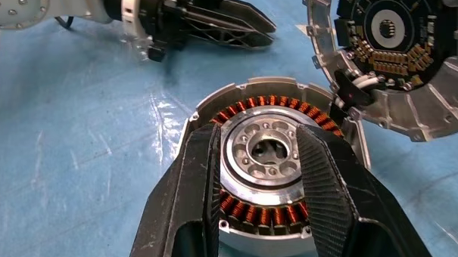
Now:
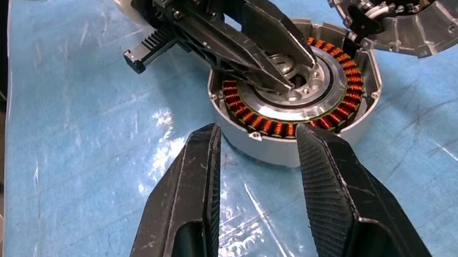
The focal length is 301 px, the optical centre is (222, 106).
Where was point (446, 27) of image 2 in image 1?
[441, 115]
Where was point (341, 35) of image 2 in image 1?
[327, 99]
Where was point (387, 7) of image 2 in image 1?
[377, 78]
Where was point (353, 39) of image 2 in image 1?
[340, 106]
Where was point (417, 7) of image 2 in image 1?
[409, 84]
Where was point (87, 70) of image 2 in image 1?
[65, 119]
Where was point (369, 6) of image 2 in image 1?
[356, 73]
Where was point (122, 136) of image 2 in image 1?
[91, 200]
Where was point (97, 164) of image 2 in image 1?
[61, 234]
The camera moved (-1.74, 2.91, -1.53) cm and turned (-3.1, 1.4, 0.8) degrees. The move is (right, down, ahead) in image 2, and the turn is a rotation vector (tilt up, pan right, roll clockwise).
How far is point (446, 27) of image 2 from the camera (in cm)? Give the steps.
Match in image 1: (441, 115)
Lens distortion: small
With the camera's turn undone = (441, 115) rotated by (3.1, -1.4, -0.8) degrees = (430, 96)
Shift in y = 96 − 27 = 69 px
Pixels from centre = 96 − 106 = -10 px
Depth = (focal length × move down − pixels from centre × move ahead) ÷ shift = (301 × 2.91 − (-10) × (-1.53)) ÷ 69 = (875.91 − 15.3) ÷ 69 = 860.61 ÷ 69 = 12.5 cm
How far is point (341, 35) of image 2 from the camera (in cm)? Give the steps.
Match in image 1: (327, 99)
Lens distortion: small
With the camera's turn undone = (327, 99) rotated by (3.1, -1.4, -0.8) degrees = (319, 81)
Shift in y = 81 − 35 = 46 px
Pixels from centre = 81 − 106 = -25 px
Depth = (focal length × move down − pixels from centre × move ahead) ÷ shift = (301 × 2.91 − (-25) × (-1.53)) ÷ 46 = (875.91 − 38.25) ÷ 46 = 837.66 ÷ 46 = 18.2 cm
